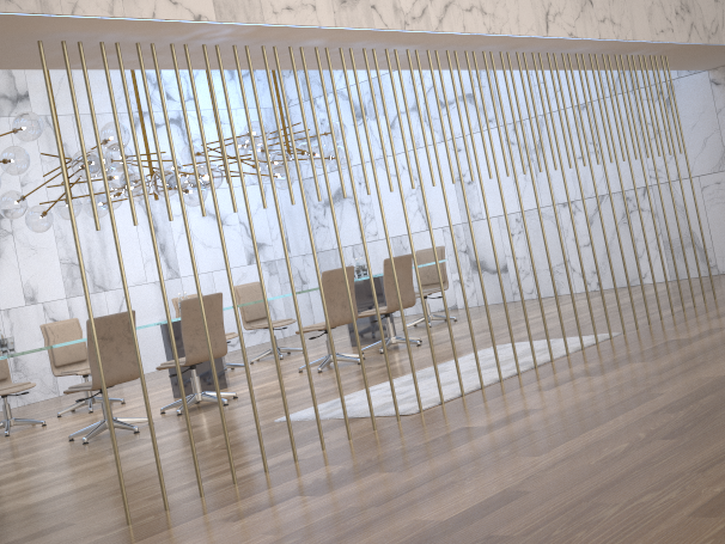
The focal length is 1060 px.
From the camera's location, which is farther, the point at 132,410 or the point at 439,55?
the point at 132,410

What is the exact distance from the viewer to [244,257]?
54.3 feet

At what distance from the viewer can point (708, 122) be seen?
1328cm

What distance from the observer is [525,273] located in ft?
50.1

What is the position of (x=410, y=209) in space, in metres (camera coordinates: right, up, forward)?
(0.74, 0.96, 16.41)

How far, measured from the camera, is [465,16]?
24.9 ft

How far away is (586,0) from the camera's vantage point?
8.97m

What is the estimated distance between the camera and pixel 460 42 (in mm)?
7879

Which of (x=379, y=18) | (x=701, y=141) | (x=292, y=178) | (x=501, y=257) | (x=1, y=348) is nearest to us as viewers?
(x=379, y=18)

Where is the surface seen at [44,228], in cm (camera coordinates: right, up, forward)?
(-320, 43, 1051)

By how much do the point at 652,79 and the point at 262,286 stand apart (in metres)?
9.02

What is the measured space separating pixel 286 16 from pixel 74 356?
21.1 ft

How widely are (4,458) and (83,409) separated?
285cm

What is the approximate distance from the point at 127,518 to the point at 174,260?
10478 millimetres

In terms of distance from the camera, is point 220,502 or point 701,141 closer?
point 220,502

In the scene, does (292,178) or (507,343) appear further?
(292,178)

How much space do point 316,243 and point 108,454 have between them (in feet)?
33.7

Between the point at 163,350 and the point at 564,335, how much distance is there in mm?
8010

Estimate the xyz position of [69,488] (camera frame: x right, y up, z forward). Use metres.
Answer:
(-1.83, -1.35, 6.59)

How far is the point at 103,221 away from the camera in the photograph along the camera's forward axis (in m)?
14.6

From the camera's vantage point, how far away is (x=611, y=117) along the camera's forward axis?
14.1 meters

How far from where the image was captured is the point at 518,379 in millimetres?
7715

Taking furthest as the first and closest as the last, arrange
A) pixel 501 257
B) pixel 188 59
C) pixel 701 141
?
pixel 501 257 > pixel 701 141 > pixel 188 59
